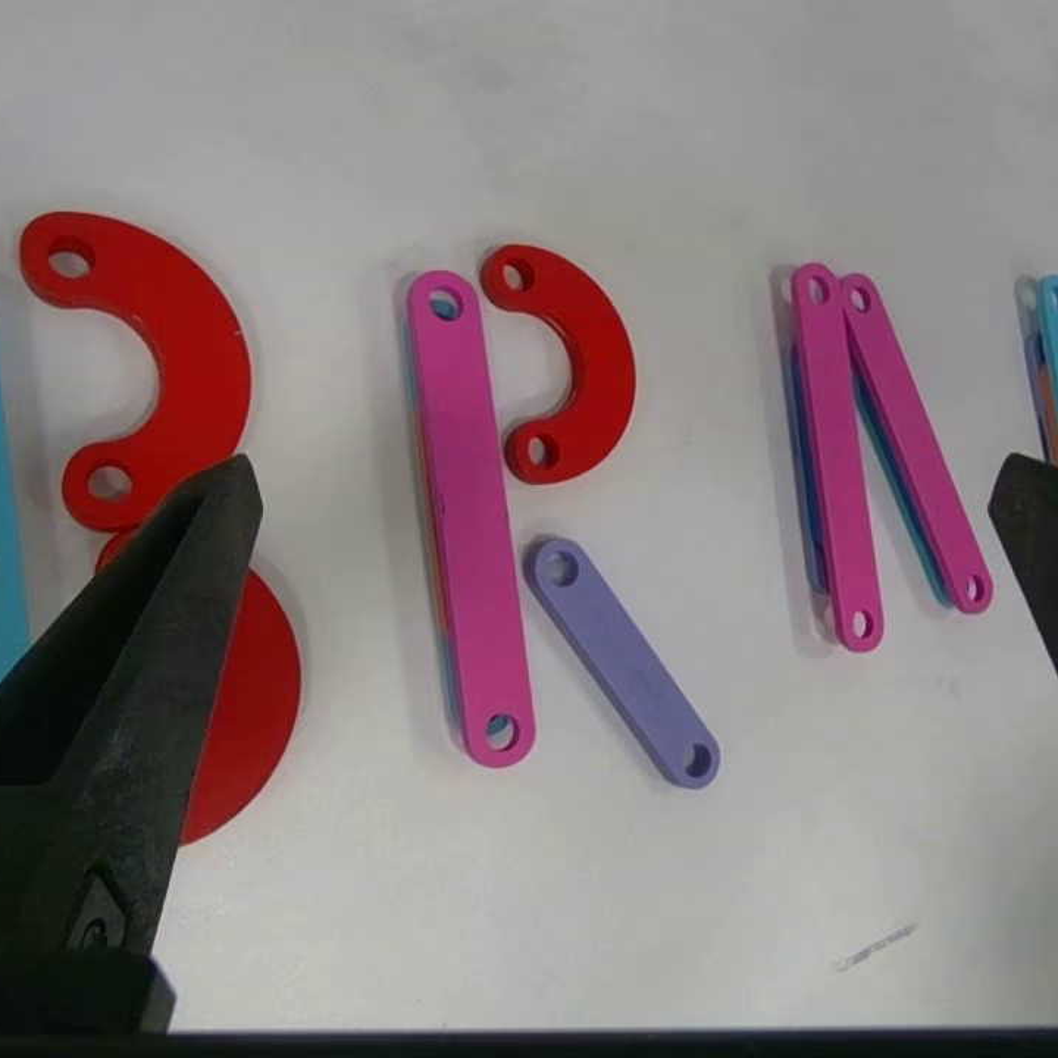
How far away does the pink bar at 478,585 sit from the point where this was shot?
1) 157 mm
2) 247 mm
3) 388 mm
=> 2
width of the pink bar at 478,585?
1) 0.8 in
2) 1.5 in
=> 1
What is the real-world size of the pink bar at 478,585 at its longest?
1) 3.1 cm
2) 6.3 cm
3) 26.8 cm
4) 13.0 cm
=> 4
